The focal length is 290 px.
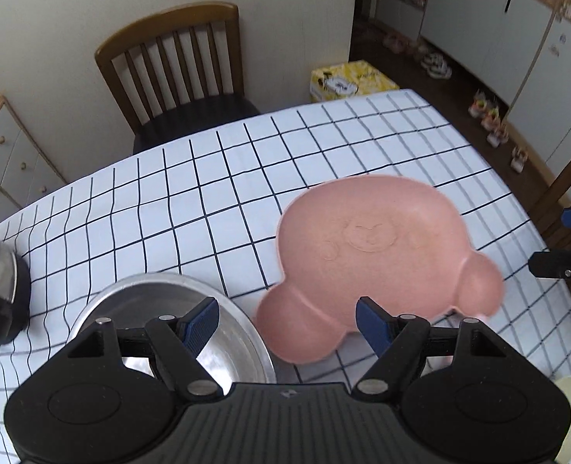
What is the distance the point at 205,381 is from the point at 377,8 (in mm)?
3052

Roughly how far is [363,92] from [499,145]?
1135mm

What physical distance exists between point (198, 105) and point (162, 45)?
0.249 metres

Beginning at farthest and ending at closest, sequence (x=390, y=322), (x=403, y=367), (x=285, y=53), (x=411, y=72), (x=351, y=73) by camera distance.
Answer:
(x=411, y=72), (x=351, y=73), (x=285, y=53), (x=390, y=322), (x=403, y=367)

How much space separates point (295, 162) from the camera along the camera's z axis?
1.100 ft

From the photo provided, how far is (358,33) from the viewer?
2.033 m

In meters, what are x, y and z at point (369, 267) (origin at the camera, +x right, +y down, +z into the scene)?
(0.081, 0.034, 0.271)

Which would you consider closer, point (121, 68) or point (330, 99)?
point (121, 68)

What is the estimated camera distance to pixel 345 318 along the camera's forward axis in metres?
0.232

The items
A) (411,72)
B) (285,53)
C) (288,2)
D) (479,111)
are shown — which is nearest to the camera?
(288,2)

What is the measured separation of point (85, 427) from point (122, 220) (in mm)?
308

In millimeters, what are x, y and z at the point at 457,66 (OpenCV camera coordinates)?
(1314, -1270, 1679)

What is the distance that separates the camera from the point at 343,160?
1.106 feet

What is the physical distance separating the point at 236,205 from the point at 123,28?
2.524 feet

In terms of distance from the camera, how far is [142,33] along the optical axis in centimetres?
62.7

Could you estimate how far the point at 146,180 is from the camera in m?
0.329

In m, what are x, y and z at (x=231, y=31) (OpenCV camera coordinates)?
(-0.166, -0.608, 0.720)

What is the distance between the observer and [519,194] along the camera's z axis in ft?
3.975

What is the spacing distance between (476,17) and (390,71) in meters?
0.798

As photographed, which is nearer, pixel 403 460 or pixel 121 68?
pixel 403 460

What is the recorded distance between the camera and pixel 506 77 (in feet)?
4.094

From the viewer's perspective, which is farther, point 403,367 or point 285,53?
point 285,53

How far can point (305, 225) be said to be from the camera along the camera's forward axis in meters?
0.273
